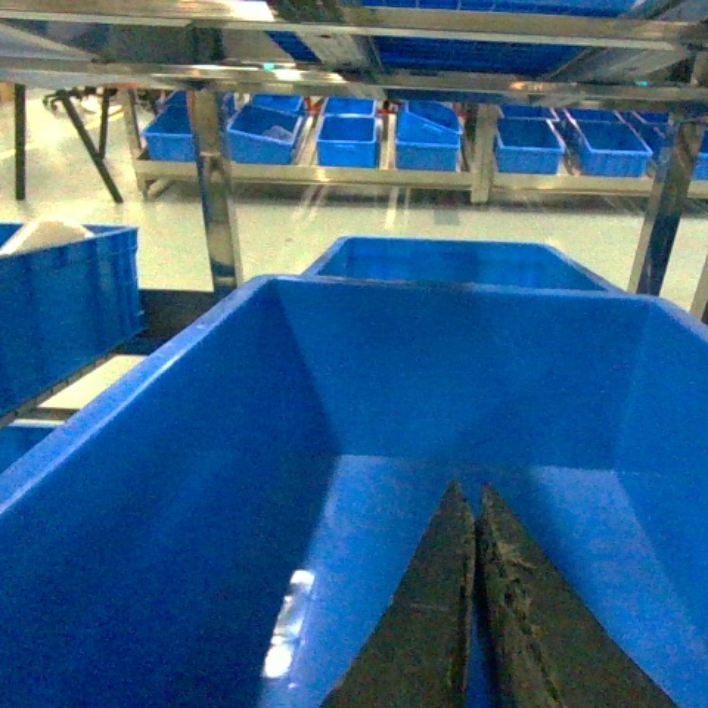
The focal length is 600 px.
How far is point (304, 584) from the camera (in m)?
0.410
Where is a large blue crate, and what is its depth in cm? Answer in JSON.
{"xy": [356, 257], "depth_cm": 91.5}
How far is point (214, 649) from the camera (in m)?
0.356
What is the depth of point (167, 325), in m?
0.948
